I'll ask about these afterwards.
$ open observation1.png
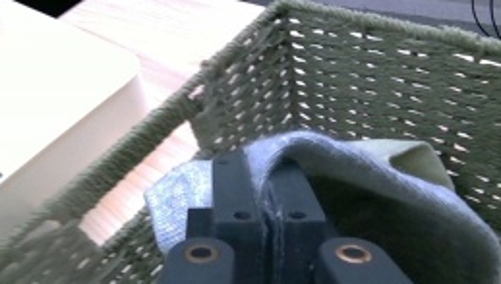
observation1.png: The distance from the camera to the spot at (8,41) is 18.7 inches.
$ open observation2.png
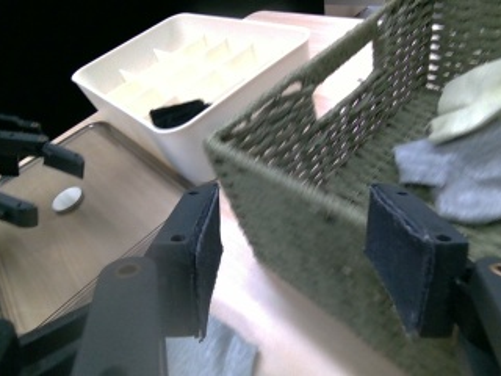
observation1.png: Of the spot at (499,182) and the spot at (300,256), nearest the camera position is the spot at (300,256).
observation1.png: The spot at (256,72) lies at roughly 10.2 inches from the camera.
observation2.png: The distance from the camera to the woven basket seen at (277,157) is 9.3 inches.
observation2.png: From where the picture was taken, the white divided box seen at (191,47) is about 20.2 inches away.
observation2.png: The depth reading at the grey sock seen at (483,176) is 9.3 inches.
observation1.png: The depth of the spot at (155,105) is 15.8 inches.
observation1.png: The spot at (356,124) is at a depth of 11.1 inches.
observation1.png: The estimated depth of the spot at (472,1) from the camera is 58.6 inches.
